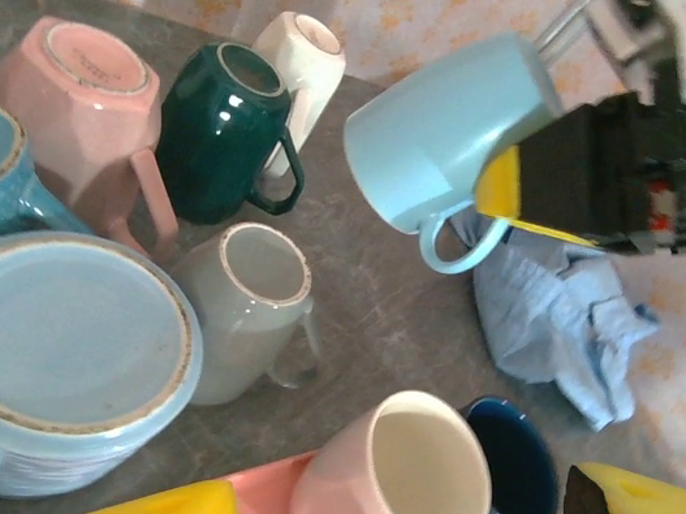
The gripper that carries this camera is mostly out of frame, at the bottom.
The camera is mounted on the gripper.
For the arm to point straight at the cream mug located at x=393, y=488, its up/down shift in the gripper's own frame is 15 cm down.
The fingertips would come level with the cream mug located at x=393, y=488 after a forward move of 15 cm.
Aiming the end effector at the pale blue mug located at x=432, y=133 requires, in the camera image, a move up.
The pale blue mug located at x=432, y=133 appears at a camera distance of 26 cm.
